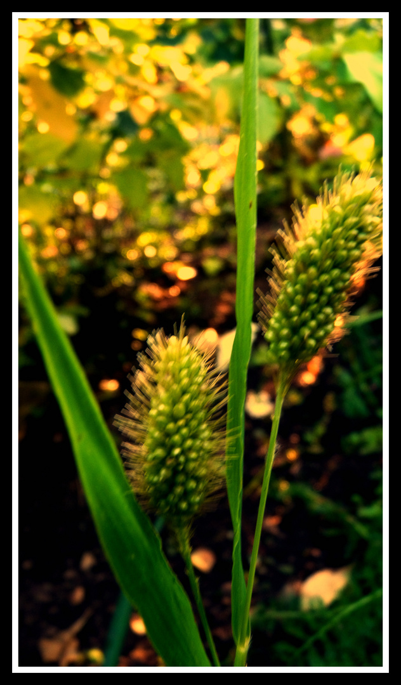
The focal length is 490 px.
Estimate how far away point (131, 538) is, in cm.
8.9
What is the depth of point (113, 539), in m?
0.088
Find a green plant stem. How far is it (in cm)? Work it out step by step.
Position in the image: (258, 528)
Edge pixels: (238, 665), (281, 382)
Size in the image = sqrt((281 - 238)^2 + (665 - 382)^2) = 286 px
Physical size ≈ 5.5 cm
Depth = focal length * physical size / size in the image = 490 * 5.5 / 286 = 9.4 cm
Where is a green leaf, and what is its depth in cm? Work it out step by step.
Position in the image: (241, 302)
Edge pixels: (236, 638), (250, 19)
Size in the image = sqrt((250 - 236)^2 + (638 - 19)^2) = 619 px
Physical size ≈ 11.2 cm
Depth = focal length * physical size / size in the image = 490 * 11.2 / 619 = 8.9 cm
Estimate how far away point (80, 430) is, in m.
0.082
